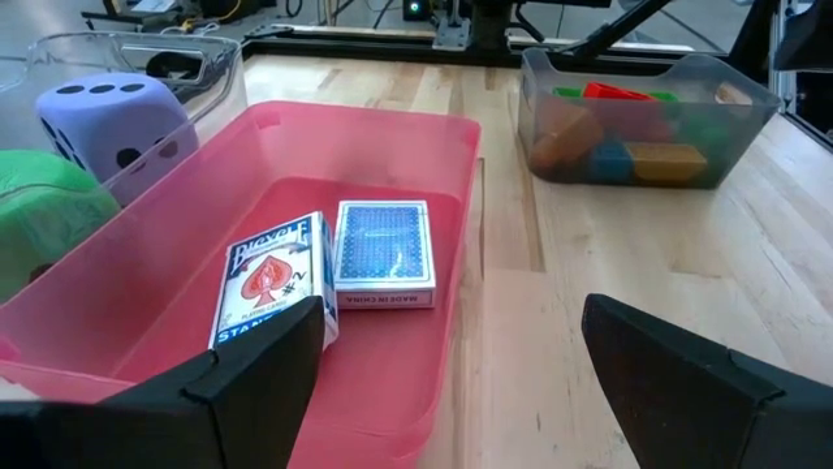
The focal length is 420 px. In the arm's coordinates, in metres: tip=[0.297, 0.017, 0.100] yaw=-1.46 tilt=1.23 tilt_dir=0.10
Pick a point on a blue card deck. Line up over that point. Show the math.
Blue card deck: pixel (385, 279)
Where the gripper would land: below the picture
Gap right in the picture: about -0.030 m
Gap up in the picture: about 0.111 m
Picture right, in the arm's axes = (cos(yaw), sin(yaw)) = (cos(-1.46), sin(-1.46)) = (0.111, -0.994)
Picture up, in the arm's axes = (-sin(yaw), cos(yaw)) = (0.994, 0.111)
Move = gap right * picture right + gap up * picture up = -0.030 * (0.111, -0.994) + 0.111 * (0.994, 0.111) = (0.107, 0.042) m
Goal = tip + move = (0.297, 0.017) + (0.107, 0.042) = (0.404, 0.059) m
Length of the move = sqrt(0.107^2 + 0.042^2) = 0.115 m
Lined up before the move (within 0.02 m)? 0.115 >= 0.02, so no
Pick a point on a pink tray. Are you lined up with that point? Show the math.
Pink tray: pixel (108, 321)
Where the gripper would land: below the picture
Gap right in the picture: about -0.172 m
Gap up in the picture: about 0.069 m
Picture right, in the arm's axes = (cos(yaw), sin(yaw)) = (cos(-1.46), sin(-1.46)) = (0.111, -0.994)
Picture up, in the arm's axes = (-sin(yaw), cos(yaw)) = (0.994, 0.111)
Move = gap right * picture right + gap up * picture up = -0.172 * (0.111, -0.994) + 0.069 * (0.994, 0.111) = (0.049, 0.179) m
Goal = tip + move = (0.297, 0.017) + (0.049, 0.179) = (0.346, 0.196) m
Length of the move = sqrt(0.049^2 + 0.179^2) = 0.186 m
Lined up (within 0.02 m)? 0.186 >= 0.02, so no
